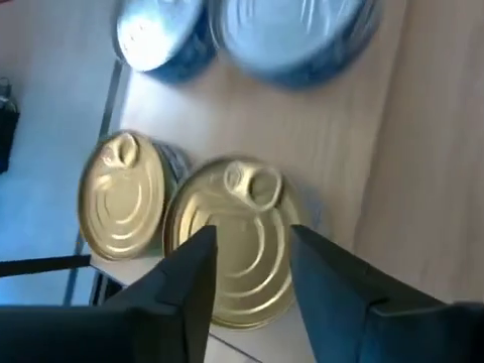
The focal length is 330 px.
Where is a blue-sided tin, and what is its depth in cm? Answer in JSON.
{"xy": [292, 40], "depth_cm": 15.4}
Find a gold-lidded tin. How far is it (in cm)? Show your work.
Position in the image: (237, 196)
Endpoints: (195, 170), (289, 305)
Size in pixels = sqrt((289 - 195)^2 + (305 - 170)^2) = 165 px
Real size ≈ 8.3 cm
Depth = focal length * real size / size in pixels = 330 * 8.3 / 165 = 16.6 cm
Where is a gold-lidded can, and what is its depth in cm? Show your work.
Position in the image: (136, 169)
Endpoints: (107, 259), (146, 137)
Size in pixels = sqrt((146 - 107)^2 + (259 - 137)^2) = 128 px
Real size ≈ 8.1 cm
Depth = focal length * real size / size in pixels = 330 * 8.1 / 128 = 20.9 cm
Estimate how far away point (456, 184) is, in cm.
17.5
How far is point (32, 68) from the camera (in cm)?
228.1
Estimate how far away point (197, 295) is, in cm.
6.9
